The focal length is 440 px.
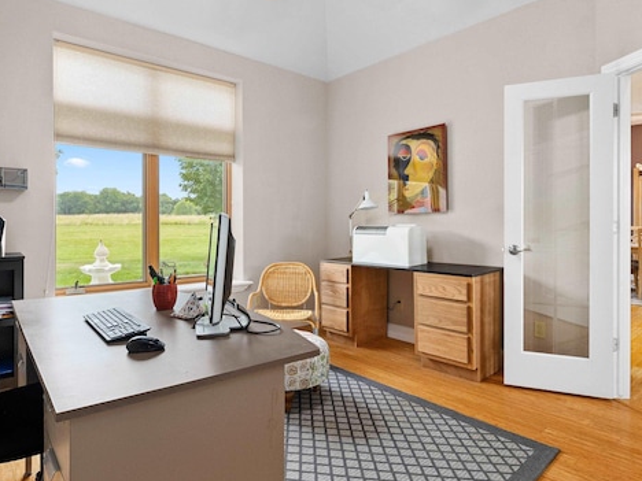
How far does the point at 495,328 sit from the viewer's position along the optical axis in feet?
11.1

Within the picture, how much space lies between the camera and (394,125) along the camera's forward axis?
13.8 feet

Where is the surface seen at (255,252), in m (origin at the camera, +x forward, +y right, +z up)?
(4.27, -0.64, -0.12)

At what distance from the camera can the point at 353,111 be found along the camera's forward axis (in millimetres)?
4592

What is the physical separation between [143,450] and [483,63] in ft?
11.9

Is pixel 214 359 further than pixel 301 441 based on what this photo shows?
No

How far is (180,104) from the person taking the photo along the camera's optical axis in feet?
12.4

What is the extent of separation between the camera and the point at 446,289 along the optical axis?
3276 millimetres

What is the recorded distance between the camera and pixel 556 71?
3.22m

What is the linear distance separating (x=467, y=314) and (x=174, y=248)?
2.51 m

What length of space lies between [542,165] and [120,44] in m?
3.30

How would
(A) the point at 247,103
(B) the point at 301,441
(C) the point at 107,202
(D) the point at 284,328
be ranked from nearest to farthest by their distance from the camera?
(D) the point at 284,328
(B) the point at 301,441
(C) the point at 107,202
(A) the point at 247,103

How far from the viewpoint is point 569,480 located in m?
2.05

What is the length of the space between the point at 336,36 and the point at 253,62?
881 millimetres

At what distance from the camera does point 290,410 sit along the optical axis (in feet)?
8.96

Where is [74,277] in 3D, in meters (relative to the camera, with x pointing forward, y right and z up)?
(3.40, -1.95, -0.29)

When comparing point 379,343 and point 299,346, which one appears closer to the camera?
point 299,346

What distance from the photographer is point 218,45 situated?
3912 mm

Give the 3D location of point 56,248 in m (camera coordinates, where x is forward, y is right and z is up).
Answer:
(3.24, -2.00, -0.06)

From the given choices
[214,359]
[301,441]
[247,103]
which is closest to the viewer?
[214,359]

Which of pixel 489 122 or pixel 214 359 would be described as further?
pixel 489 122

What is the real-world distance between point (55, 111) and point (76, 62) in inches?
16.4

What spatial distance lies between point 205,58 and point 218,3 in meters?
0.48
